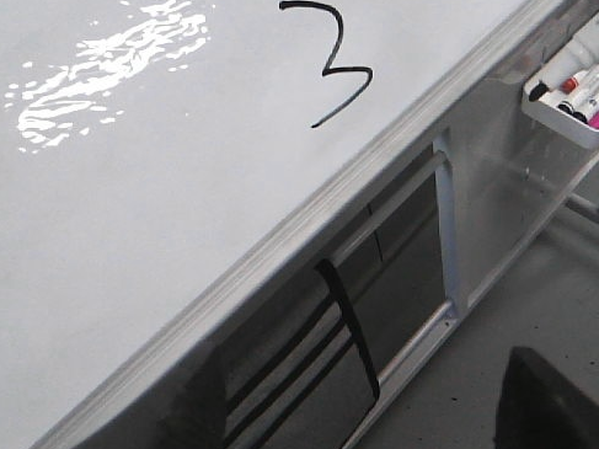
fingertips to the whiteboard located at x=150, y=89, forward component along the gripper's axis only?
198 millimetres.
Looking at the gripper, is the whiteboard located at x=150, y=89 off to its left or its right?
From what I can see, left.
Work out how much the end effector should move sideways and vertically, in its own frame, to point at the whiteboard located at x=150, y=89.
Move the gripper 98 millimetres left and 26 millimetres up.
